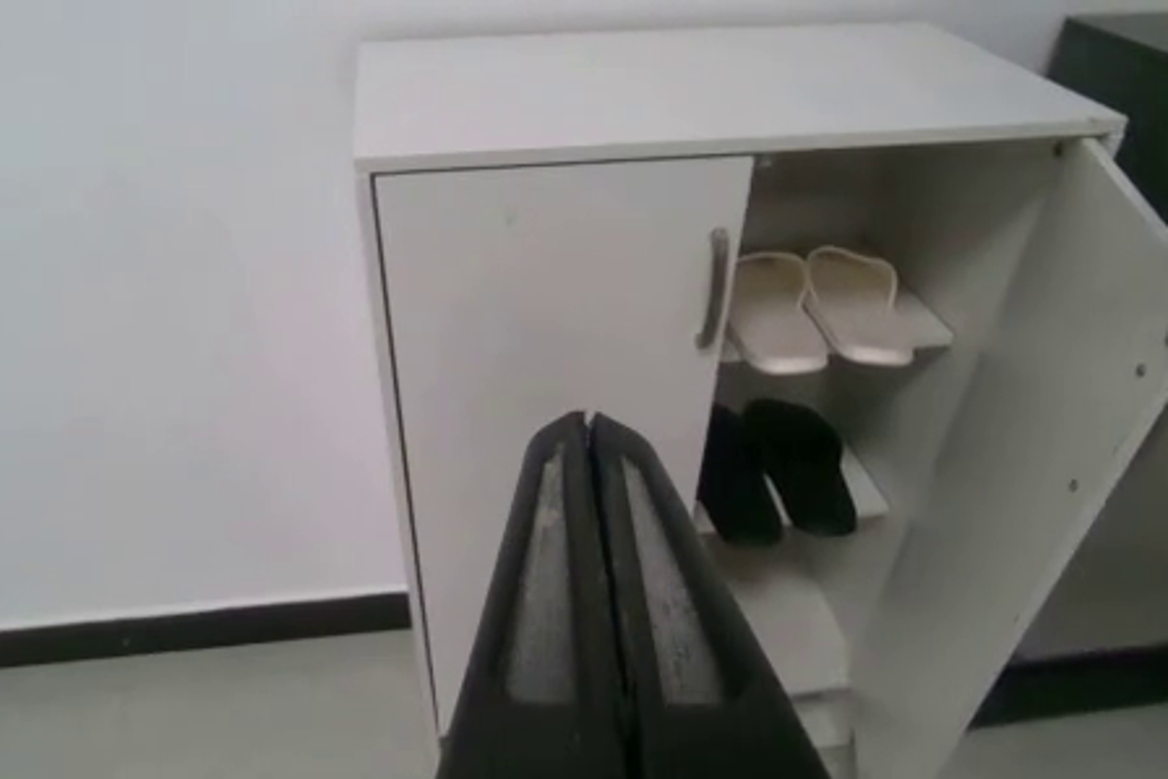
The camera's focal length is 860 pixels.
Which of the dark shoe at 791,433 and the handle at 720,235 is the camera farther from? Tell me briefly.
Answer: That's the dark shoe.
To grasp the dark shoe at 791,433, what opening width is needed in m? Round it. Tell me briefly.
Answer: Around 0.08 m, I'd say.
